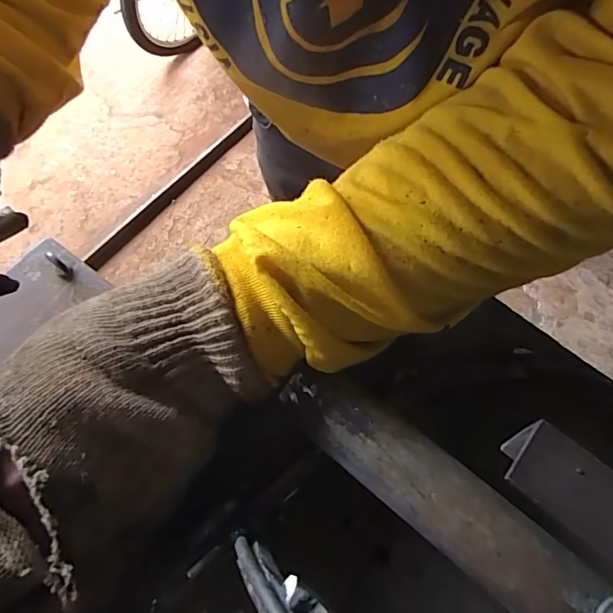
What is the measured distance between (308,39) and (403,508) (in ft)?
0.68

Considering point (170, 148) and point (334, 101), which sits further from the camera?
point (170, 148)

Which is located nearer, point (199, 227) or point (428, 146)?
point (428, 146)

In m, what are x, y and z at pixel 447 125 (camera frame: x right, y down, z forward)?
(0.056, -0.073, 0.187)

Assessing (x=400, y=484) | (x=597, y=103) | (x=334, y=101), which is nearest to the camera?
(x=597, y=103)

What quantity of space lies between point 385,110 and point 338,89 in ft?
0.09

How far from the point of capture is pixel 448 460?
0.20m

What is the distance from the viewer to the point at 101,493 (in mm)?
169

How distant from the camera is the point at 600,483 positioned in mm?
141

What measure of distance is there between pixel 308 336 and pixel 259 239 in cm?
4.2

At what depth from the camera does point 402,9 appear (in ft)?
0.66

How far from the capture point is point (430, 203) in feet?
0.59

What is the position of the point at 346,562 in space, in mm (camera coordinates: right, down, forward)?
(18, 115, 220)

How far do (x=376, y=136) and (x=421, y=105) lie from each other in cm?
3.5

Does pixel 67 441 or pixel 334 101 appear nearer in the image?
pixel 67 441

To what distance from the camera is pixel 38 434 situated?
0.16 m

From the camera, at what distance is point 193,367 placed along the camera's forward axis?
0.18m

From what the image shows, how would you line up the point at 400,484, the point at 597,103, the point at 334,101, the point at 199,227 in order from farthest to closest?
the point at 199,227 > the point at 334,101 > the point at 400,484 > the point at 597,103

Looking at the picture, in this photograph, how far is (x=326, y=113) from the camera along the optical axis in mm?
267

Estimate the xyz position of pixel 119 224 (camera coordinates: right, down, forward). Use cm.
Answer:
(-49.5, -21.8, 121.0)

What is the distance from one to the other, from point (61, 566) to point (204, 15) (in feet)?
0.82

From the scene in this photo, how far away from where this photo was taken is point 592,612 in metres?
0.18

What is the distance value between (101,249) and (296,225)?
111.4cm
